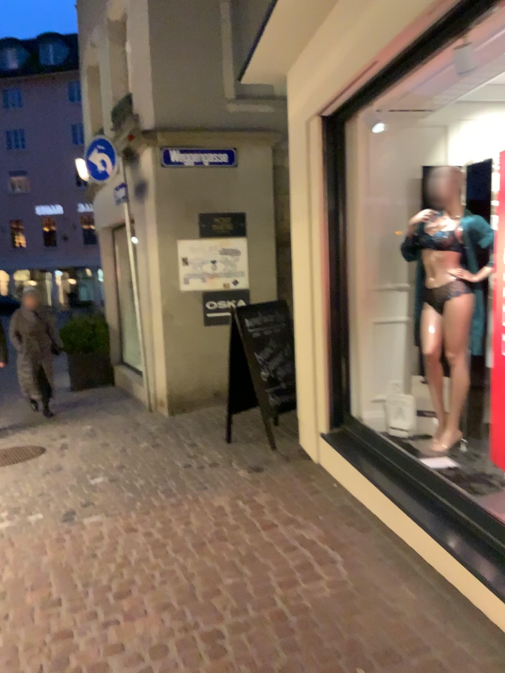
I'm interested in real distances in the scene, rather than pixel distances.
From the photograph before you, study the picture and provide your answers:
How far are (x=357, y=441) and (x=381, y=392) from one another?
48 centimetres

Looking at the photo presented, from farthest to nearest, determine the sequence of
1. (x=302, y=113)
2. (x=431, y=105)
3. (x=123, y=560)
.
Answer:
(x=302, y=113)
(x=431, y=105)
(x=123, y=560)

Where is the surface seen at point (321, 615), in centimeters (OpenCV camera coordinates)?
(28, 116, 228)

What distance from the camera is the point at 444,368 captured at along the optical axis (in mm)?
3520

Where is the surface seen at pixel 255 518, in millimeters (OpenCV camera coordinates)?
(23, 1136, 3383)

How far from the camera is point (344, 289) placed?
4.05 metres

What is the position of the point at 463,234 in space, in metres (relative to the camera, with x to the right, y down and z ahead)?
(1.28, -0.58, 3.40)

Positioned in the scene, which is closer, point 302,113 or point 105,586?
point 105,586

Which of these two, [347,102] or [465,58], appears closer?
[465,58]

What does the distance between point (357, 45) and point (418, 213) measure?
1.10 metres

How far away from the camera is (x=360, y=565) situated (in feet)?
8.69

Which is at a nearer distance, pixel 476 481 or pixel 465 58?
pixel 465 58

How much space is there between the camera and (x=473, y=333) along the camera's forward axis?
3510mm

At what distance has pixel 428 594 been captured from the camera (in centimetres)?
236

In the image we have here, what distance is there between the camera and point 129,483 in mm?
4195

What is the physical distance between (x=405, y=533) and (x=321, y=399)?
1424mm

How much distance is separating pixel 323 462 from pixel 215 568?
1381mm

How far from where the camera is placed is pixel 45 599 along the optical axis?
265 centimetres

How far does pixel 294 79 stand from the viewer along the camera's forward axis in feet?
13.6

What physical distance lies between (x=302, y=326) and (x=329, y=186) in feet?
3.53

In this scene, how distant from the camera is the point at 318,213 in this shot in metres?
4.01

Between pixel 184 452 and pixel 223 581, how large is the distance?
91.8 inches

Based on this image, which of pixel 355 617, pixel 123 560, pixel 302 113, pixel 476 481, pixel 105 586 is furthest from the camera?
pixel 302 113
